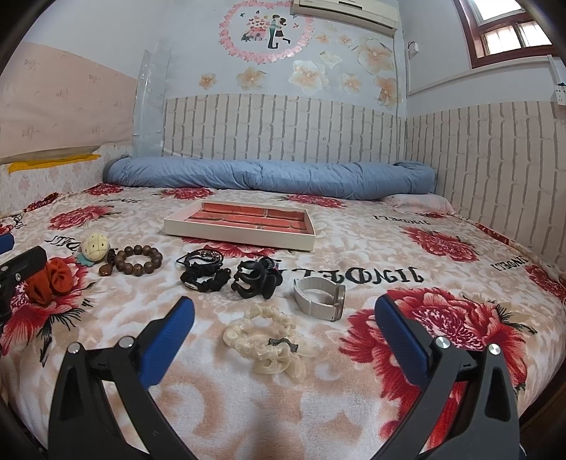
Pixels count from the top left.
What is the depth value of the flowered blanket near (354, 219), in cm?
69.7 centimetres
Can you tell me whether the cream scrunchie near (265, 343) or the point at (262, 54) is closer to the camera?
the cream scrunchie near (265, 343)
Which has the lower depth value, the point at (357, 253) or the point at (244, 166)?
the point at (357, 253)
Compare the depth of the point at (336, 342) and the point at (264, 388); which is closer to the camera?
the point at (264, 388)
